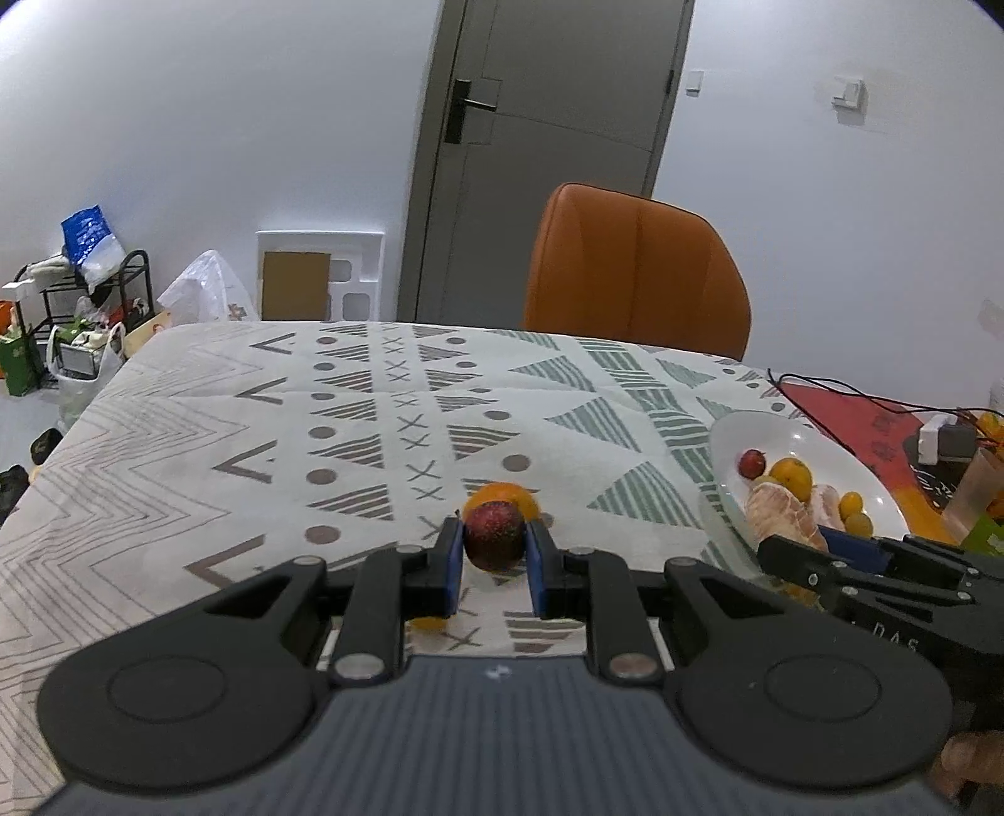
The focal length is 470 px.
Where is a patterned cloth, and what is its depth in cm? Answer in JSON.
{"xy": [238, 449], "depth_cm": 26.9}
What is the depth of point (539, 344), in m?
0.479
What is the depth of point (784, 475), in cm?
30.8
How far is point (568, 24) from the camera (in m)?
1.146
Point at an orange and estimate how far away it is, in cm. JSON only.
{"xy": [503, 488], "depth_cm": 24.6}
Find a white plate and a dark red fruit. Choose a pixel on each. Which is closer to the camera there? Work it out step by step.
White plate: at (782, 437), depth ≈ 36.0 cm
Dark red fruit: at (493, 528), depth ≈ 13.9 cm
Depths: 13.9 < 36.0
Closer to the camera: dark red fruit
